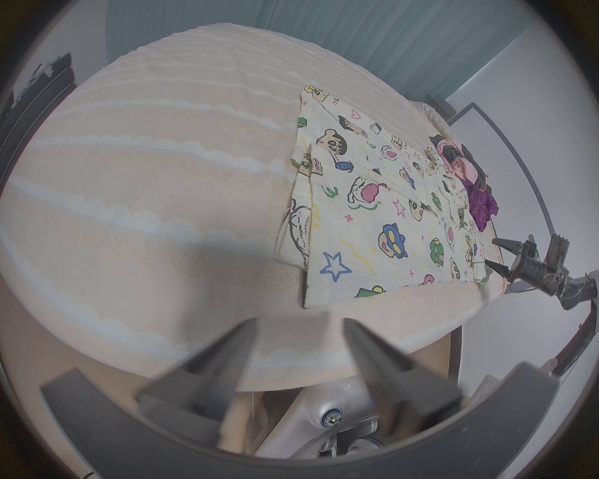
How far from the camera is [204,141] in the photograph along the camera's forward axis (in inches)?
5.02

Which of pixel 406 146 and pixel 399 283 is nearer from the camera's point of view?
pixel 399 283

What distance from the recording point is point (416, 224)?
18.6cm

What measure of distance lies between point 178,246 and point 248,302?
5.9 cm

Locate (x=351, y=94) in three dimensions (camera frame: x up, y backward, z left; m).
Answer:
(0.385, -0.327, -0.142)

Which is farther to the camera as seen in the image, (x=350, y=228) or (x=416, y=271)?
(x=416, y=271)

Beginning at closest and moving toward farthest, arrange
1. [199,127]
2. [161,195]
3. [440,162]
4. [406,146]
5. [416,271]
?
[161,195]
[199,127]
[416,271]
[406,146]
[440,162]

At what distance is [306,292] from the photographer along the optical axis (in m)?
0.10

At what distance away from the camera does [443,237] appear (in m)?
0.21

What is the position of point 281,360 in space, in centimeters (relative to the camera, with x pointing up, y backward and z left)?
(-8.4, -9.7, 1.2)

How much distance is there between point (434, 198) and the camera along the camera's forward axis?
0.28 meters

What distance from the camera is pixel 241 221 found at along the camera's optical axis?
4.53 inches

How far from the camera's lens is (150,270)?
80mm

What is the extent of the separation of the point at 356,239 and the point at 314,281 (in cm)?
5.5

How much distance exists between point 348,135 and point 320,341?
0.24 m

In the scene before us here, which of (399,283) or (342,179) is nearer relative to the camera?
(399,283)

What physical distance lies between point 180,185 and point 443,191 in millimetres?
531

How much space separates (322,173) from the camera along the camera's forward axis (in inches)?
5.77

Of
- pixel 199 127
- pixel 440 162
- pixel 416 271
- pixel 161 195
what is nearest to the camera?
pixel 161 195

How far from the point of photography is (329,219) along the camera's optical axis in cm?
12.7

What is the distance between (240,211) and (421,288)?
217mm

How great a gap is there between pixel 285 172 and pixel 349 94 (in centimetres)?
38.2

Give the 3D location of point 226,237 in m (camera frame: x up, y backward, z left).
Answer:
(0.001, -0.107, 0.050)
